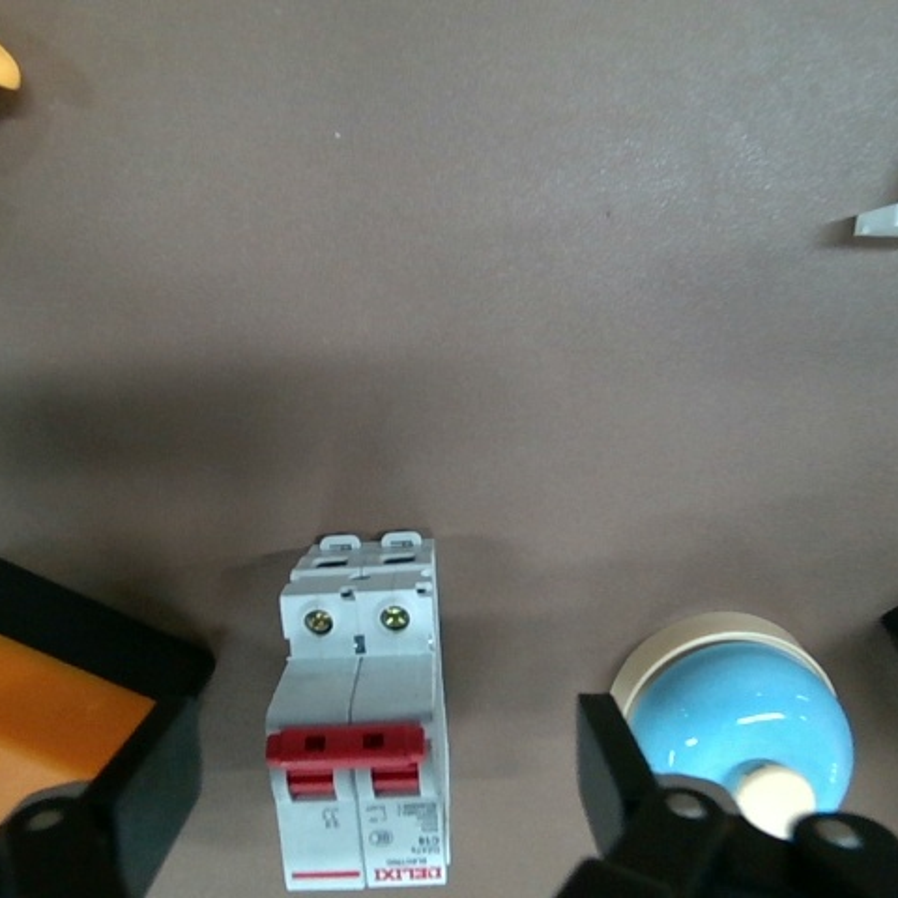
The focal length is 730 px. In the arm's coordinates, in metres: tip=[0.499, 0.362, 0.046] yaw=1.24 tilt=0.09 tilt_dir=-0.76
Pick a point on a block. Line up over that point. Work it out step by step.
Block: at (362, 833)
Going straight down, the gripper lands at: (387, 715)
Error right in the picture ~ -0.004 m
Error up in the picture ~ -0.018 m
Picture right, in the arm's axes = (cos(yaw), sin(yaw)) = (cos(1.24), sin(1.24)) = (0.325, 0.946)
Picture up, in the arm's axes = (-sin(yaw), cos(yaw)) = (-0.946, 0.325)
Move = error right * picture right + error up * picture up = -0.004 * (0.325, 0.946) + (-0.018) * (-0.946, 0.325) = (0.016, -0.010) m
New position = tip + move = (0.499, 0.362) + (0.016, -0.010) = (0.515, 0.352) m
Length of the move = sqrt(0.016**2 + (-0.010)**2) = 0.019 m
Lined up before moving (within 0.02 m)? 0.019 < 0.02, so yes
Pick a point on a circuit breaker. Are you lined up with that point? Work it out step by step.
Circuit breaker: at (362, 732)
Going straight down, the gripper lands at: (387, 715)
Error right in the picture ~ -0.003 m
Error up in the picture ~ 0.009 m (measured in the arm's xy plane; from this camera angle, the point appears below the landing spot)
Picture right, in the arm's axes = (cos(yaw), sin(yaw)) = (cos(1.24), sin(1.24)) = (0.325, 0.946)
Picture up, in the arm's axes = (-sin(yaw), cos(yaw)) = (-0.946, 0.325)
Move = error right * picture right + error up * picture up = -0.003 * (0.325, 0.946) + 0.009 * (-0.946, 0.325) = (-0.009, 0.000) m
New position = tip + move = (0.499, 0.362) + (-0.009, 0.000) = (0.490, 0.362) m
Length of the move = sqrt((-0.009)**2 + 0.000**2) = 0.009 m
Lined up (within 0.02 m)? 0.009 < 0.02, so yes
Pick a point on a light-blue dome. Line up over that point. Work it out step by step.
Light-blue dome: at (730, 702)
Going straight down, the gripper lands at: (387, 715)
Error right in the picture ~ 0.085 m
Error up in the picture ~ -0.008 m
Picture right, in the arm's axes = (cos(yaw), sin(yaw)) = (cos(1.24), sin(1.24)) = (0.325, 0.946)
Picture up, in the arm's axes = (-sin(yaw), cos(yaw)) = (-0.946, 0.325)
Move = error right * picture right + error up * picture up = 0.085 * (0.325, 0.946) + (-0.008) * (-0.946, 0.325) = (0.035, 0.078) m
New position = tip + move = (0.499, 0.362) + (0.035, 0.078) = (0.534, 0.440) m
Length of the move = sqrt(0.035**2 + 0.078**2) = 0.085 m
Lined up before moving (within 0.02 m)? 0.085 >= 0.02, so no
